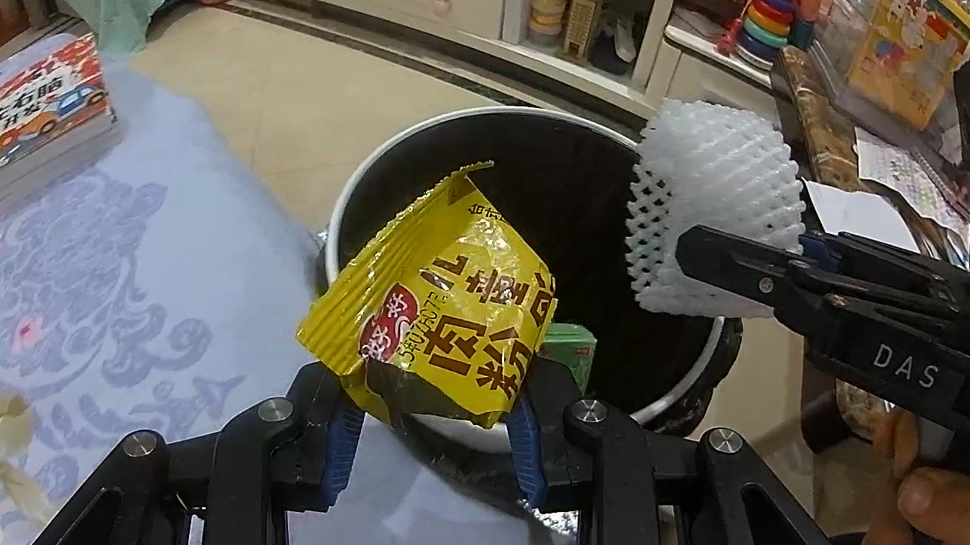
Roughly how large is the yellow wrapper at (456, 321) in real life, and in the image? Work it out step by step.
True span ≈ 4.1 cm
Edge pixels: (375, 236), (519, 388)
Span in the image = √((519 − 375)² + (388 − 236)²) = 209 px
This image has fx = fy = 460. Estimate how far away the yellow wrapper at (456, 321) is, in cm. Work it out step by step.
Depth = focal length × true span / span in the image = 460 × 4.1 / 209 = 9.0 cm
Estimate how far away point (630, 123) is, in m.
1.093
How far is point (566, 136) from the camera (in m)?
0.281
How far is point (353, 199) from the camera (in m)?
0.231
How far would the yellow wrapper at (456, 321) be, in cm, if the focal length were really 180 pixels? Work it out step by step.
Depth = focal length × true span / span in the image = 180 × 4.1 / 209 = 3.5 cm
